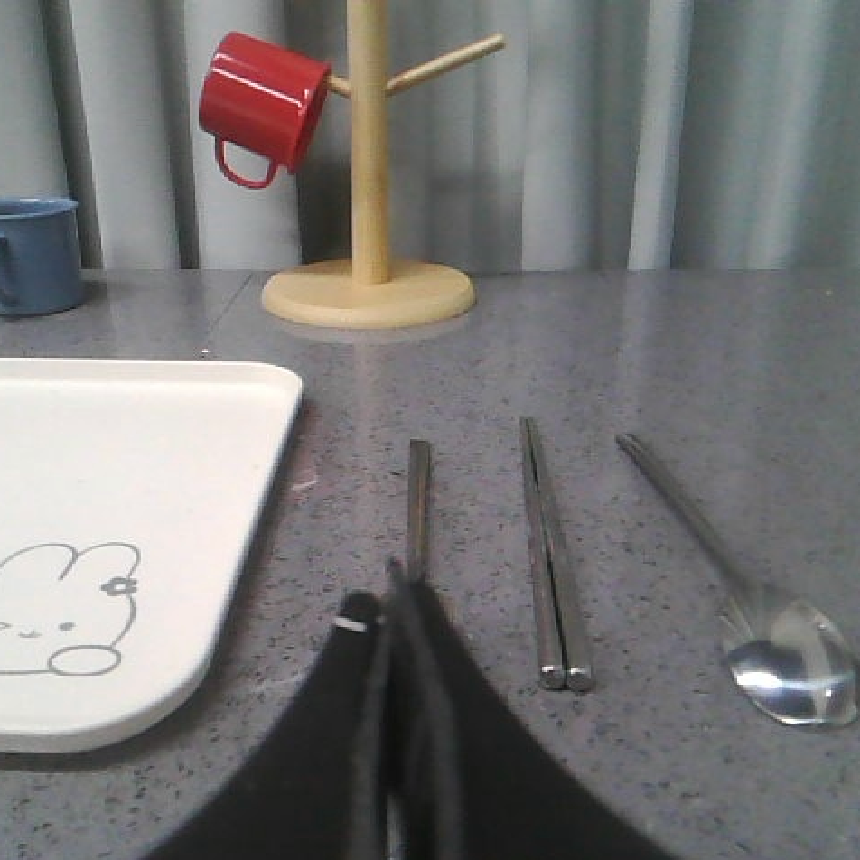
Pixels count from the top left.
Seen in this image, does the gripper lie left or right of the chopsticks at pixel x=548, y=551? left
Would a person carrying the tray at pixel x=40, y=468 over to the chopsticks at pixel x=548, y=551 have to move it toward the right or the left side of the photo? right
In image coordinates, must the tray at pixel x=40, y=468 move up or down to reach the spoon at pixel x=788, y=658? down
In camera depth, does carrying the tray at pixel x=40, y=468 to the spoon at pixel x=788, y=658 take it farther from the lens or closer to the lens? closer
In camera-relative terms, what left/right, up/down and forward/back movement carries the tray at pixel x=40, y=468 to the position of the fork at pixel x=421, y=497? right 6.2 in, down 0.4 in and back 1.1 in
Quick one: in the image, is the spoon at pixel x=788, y=658 right of the chopsticks at pixel x=548, y=551 or left of it? right
